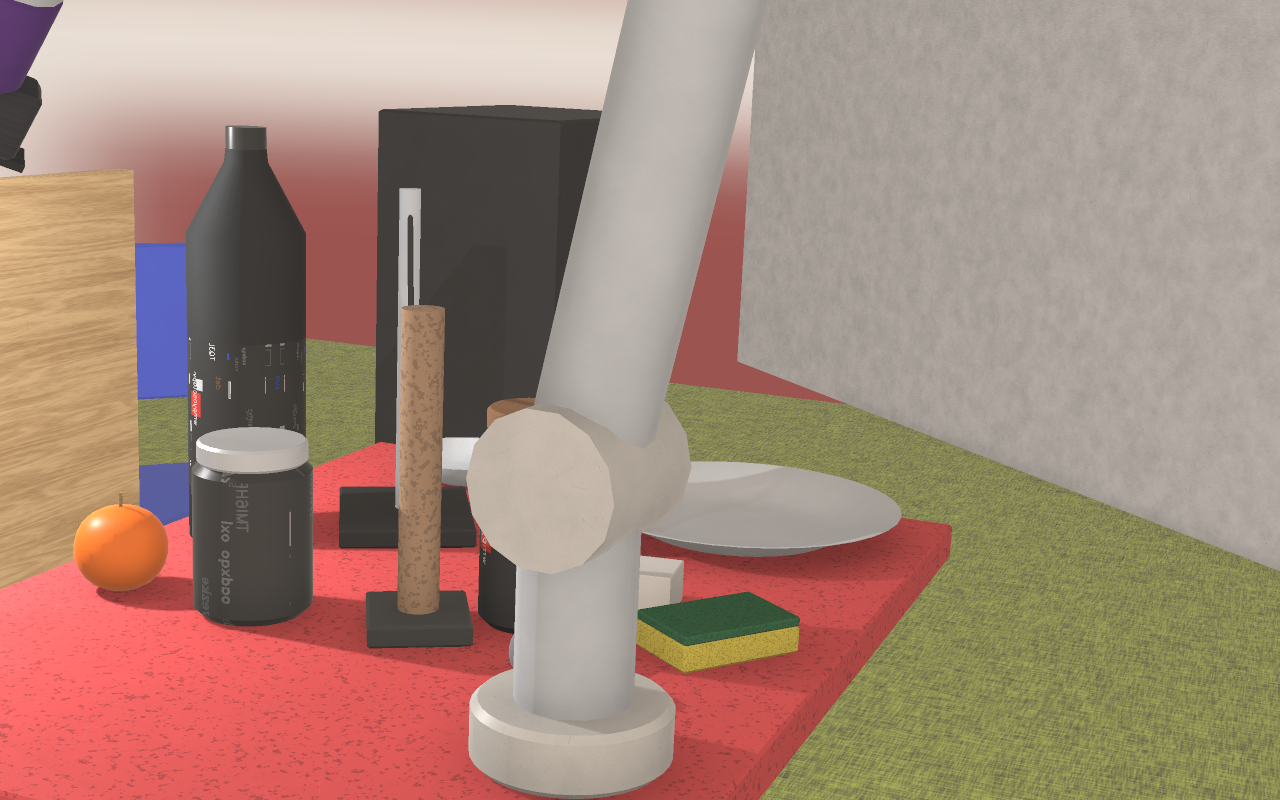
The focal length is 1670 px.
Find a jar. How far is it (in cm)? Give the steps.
Pixel: (252, 526)
Opposite edges: (252, 427), (252, 625)
Size in the image = 625 - 427 = 198 px
Real size: about 13.1 cm
Distance from the camera = focal length * real size / size in the image = 1670 * 13.1 / 198 = 110.5 cm
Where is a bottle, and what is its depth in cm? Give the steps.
Pixel: (245, 300)
Opposite edges: (187, 331), (305, 331)
Size in the image = 305 - 187 = 118 px
Real size: about 8.6 cm
Distance from the camera = focal length * real size / size in the image = 1670 * 8.6 / 118 = 121.7 cm
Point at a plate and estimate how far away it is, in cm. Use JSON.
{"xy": [772, 511], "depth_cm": 140.7}
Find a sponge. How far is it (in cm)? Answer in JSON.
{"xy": [717, 631], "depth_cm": 105.2}
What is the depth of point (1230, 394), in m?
4.306
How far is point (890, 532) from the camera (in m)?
1.375
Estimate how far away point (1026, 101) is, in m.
4.980
